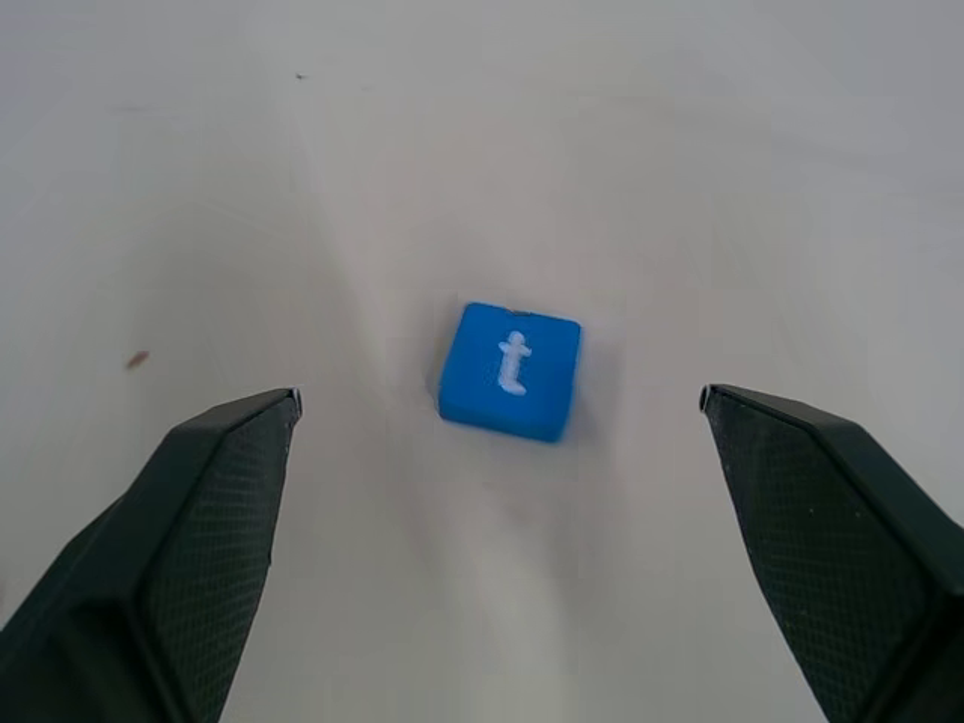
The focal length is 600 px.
**Question:** how wide the blue block is? [metres] Return JSON.
**Answer:** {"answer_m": 0.032}

**Question:** The blue block — depth? [metres] Return JSON.
**Answer:** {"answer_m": 0.151}

